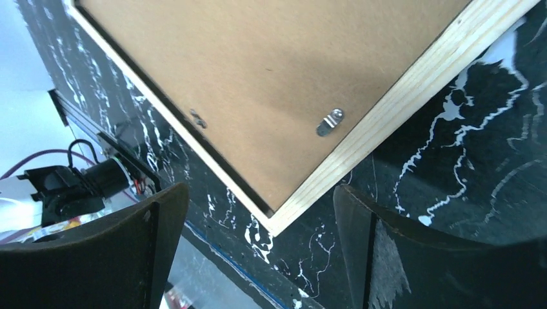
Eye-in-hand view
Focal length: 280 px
**Question:** Is the gripper going to be short of the brown backing board located at column 257, row 62 even after moving 4 cm in the direction it points?
**Answer:** yes

**Question:** What side-to-side motion aligns the claw with the brown backing board located at column 257, row 62?
**Answer:** Should be 0.2 cm left.

